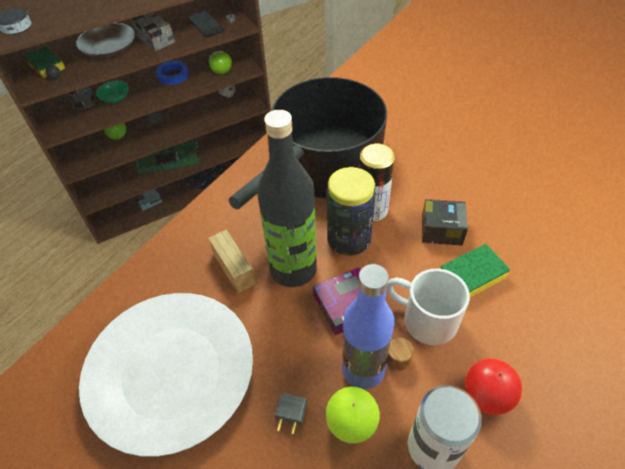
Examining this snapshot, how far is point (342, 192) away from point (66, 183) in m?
1.383

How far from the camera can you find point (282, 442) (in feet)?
2.182

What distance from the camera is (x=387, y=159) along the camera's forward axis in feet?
2.588

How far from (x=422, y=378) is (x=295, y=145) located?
1.343ft

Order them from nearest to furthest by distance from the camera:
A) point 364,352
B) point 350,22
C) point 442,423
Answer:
point 442,423 < point 364,352 < point 350,22

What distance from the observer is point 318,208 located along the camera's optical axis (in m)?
0.910

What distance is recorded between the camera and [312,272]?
2.639 feet

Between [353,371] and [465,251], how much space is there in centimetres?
30.0

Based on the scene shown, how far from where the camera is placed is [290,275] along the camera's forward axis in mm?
783

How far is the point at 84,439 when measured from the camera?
2.214ft

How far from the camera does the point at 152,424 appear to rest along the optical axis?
67.8cm

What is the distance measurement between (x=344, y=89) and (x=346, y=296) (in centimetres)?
41.5

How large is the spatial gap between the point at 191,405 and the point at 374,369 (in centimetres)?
24.9

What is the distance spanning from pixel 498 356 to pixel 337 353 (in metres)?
0.226

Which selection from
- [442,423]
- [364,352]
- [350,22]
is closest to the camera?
[442,423]

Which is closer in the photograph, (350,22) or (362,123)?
(362,123)

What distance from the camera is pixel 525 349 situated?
73.4 centimetres

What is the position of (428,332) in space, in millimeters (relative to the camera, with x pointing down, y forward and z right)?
(136, 718, 160)

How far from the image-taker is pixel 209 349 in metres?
0.744

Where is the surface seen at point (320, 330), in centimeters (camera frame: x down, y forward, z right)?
(14.1, 76.2, 1.2)

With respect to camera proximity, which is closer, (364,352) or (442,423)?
(442,423)

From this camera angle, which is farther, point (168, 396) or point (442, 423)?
point (168, 396)

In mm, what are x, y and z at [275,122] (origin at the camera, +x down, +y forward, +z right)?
(-128, 593, -42)
